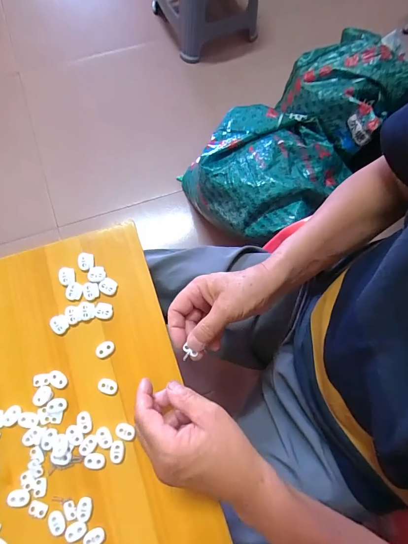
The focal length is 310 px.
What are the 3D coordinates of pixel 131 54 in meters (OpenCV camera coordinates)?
(-0.267, -0.806, 1.134)

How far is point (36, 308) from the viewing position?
0.382 metres

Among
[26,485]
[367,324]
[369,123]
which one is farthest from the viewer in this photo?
[369,123]

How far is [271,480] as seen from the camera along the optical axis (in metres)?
0.273

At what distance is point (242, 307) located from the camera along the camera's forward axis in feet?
1.076

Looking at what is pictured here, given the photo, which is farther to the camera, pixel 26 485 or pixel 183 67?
pixel 183 67

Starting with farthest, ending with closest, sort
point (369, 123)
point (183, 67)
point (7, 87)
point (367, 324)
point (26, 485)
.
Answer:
point (183, 67)
point (7, 87)
point (369, 123)
point (26, 485)
point (367, 324)

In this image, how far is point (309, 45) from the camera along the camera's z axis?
1.376m

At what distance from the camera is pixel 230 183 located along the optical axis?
28.06 inches

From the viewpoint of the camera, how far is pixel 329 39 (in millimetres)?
1404

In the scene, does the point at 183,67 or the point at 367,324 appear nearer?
the point at 367,324

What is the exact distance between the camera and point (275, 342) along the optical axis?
1.750 ft

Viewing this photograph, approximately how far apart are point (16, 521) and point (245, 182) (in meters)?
0.675

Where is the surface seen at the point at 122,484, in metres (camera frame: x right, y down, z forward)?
(-0.091, 0.239, 0.345)

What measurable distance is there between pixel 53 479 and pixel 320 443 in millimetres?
341

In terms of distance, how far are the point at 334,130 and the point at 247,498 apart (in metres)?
0.798

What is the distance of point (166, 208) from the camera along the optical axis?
103.5 centimetres

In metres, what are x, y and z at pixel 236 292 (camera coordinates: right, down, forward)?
(0.035, 0.022, 0.330)

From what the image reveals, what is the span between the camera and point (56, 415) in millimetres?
354

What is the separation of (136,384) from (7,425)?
0.150 metres

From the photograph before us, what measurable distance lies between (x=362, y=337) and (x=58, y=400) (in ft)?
1.130

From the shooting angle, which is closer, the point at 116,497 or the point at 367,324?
the point at 367,324

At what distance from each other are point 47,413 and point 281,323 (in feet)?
1.209
